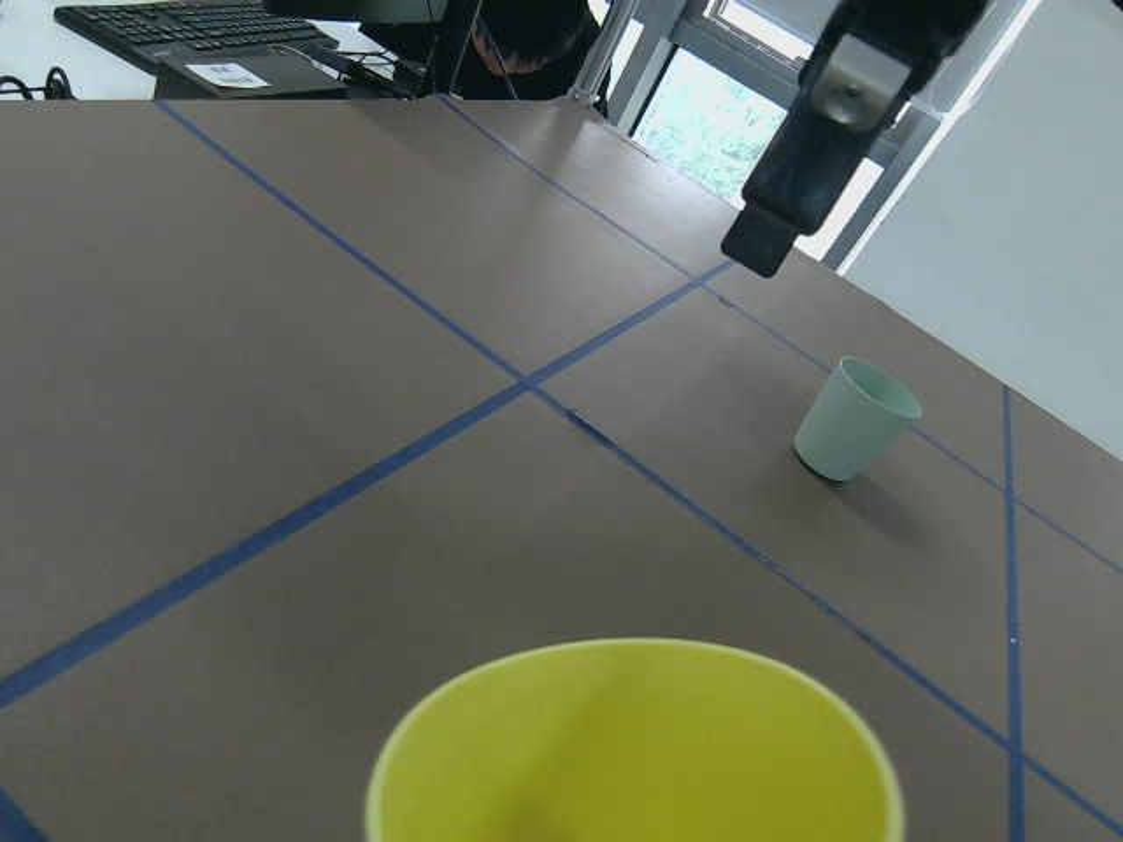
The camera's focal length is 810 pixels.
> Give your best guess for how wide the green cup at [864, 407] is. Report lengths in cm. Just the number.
6.7
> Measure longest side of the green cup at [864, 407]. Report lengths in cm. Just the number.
10.5
